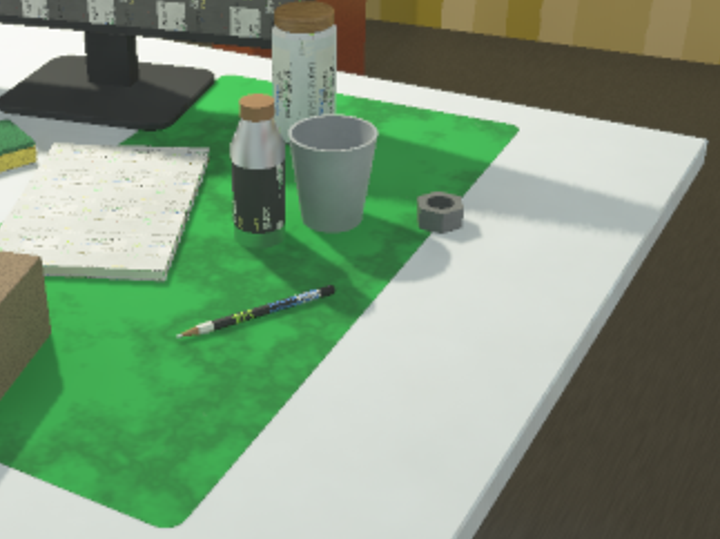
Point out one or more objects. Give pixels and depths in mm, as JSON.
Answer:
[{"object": "bottle", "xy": [257, 174], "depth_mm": 973}, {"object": "jar", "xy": [304, 63], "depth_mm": 1137}]

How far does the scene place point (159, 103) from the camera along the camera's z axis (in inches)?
49.65

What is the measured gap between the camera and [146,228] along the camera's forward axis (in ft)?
3.330

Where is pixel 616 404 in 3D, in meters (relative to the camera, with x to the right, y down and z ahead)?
(0.447, 0.238, 2.117)

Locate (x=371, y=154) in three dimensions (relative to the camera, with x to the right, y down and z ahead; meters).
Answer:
(0.009, -0.100, 1.011)

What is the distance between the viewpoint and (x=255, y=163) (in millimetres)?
968

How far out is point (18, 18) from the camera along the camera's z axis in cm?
128.4

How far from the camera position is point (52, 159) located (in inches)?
44.62

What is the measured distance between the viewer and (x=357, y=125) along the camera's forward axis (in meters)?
1.044

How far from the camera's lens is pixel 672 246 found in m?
2.607

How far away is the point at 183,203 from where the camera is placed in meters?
1.056
